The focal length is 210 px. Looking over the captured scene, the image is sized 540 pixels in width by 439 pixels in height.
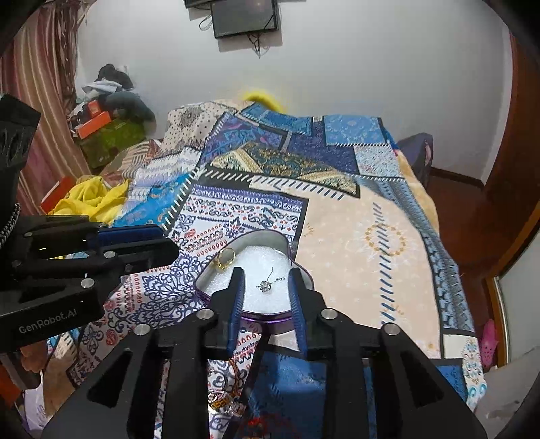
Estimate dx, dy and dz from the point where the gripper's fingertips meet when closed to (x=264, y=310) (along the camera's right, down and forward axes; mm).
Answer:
(0, 33, 28)

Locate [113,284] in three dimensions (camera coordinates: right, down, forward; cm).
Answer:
(-7.2, 2.9, 7.8)

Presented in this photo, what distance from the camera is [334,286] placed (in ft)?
0.61

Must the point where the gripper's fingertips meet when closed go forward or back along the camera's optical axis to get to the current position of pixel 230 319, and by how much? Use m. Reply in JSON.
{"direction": "back", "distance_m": 0.051}

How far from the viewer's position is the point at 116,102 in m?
1.07

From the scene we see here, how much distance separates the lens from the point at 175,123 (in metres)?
0.58

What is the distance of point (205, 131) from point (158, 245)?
491 millimetres

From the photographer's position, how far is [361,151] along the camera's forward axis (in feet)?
1.70

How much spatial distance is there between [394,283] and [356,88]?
1.32 metres

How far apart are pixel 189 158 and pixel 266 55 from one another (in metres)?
1.03

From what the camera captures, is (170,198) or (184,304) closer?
(184,304)

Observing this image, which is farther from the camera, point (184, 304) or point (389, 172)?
point (389, 172)

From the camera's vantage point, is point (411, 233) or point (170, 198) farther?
point (170, 198)

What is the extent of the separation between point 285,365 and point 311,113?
1407 millimetres

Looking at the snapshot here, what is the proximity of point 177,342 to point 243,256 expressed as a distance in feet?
0.48

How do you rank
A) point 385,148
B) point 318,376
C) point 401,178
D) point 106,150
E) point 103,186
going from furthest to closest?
point 106,150 > point 103,186 > point 385,148 > point 401,178 > point 318,376

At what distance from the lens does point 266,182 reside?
0.952 feet

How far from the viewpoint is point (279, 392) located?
0.386 feet

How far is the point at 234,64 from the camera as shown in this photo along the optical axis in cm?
105.4

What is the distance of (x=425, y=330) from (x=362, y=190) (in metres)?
0.22

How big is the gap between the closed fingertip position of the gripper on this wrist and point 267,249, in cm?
8.2

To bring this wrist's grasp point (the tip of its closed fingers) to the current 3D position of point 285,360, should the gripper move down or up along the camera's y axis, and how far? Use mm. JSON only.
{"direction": "down", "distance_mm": 70}

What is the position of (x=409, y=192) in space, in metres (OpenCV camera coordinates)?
(0.333, -0.071, 0.387)

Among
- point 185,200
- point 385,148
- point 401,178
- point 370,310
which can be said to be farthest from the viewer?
point 385,148

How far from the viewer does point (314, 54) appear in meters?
0.92

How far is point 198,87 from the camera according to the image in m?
1.20

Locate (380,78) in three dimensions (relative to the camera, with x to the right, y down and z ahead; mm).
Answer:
(734, -905, 908)
